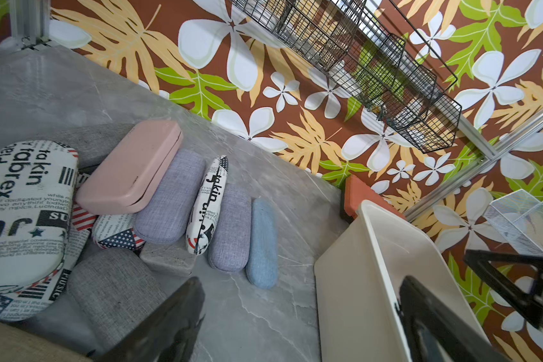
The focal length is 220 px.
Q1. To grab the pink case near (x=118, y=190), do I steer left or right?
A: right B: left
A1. B: left

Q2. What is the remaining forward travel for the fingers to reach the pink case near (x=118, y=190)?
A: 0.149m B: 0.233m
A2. A: 0.149m

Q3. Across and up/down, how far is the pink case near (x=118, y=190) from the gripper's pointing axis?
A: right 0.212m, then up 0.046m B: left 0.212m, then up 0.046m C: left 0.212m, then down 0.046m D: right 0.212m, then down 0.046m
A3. C: left 0.212m, then down 0.046m

